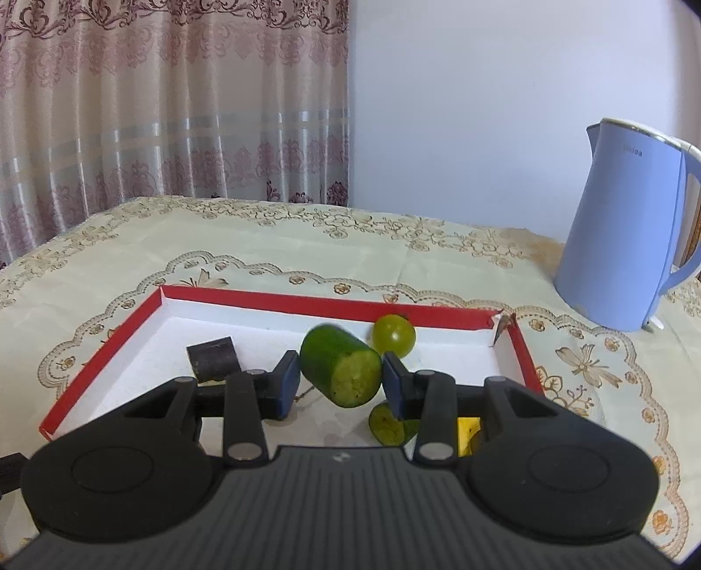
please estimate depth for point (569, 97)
70.5 cm
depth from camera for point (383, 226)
51.6 cm
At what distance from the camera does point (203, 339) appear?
26.8 cm
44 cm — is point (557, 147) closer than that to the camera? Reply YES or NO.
NO
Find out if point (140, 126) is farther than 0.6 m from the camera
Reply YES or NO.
YES
